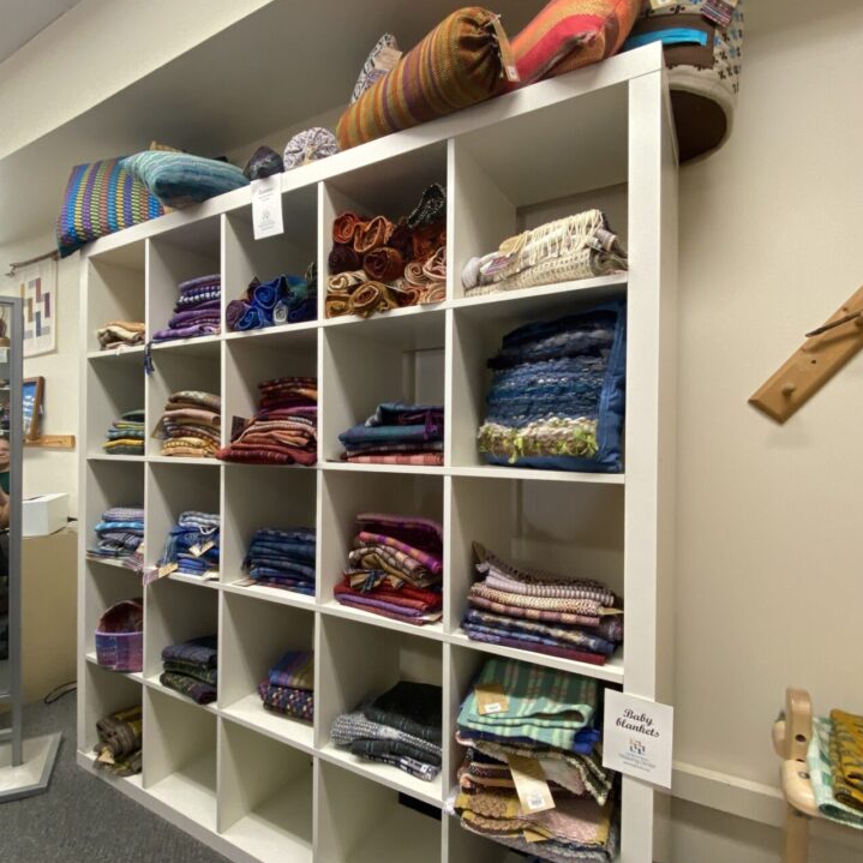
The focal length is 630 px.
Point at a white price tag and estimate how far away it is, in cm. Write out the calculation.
Pixel: (637, 737)
Endpoints: (612, 688), (667, 790)
Apparent size = sqrt((667 - 612)^2 + (790 - 688)^2) = 116 px
True size: about 17.8 cm
Depth = focal length * true size / apparent size = 630 * 17.8 / 116 = 96.7 cm
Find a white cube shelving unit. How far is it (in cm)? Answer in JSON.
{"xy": [515, 514], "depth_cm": 135.7}
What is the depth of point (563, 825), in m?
1.007
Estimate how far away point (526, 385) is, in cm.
108.4
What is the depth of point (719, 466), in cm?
119.8
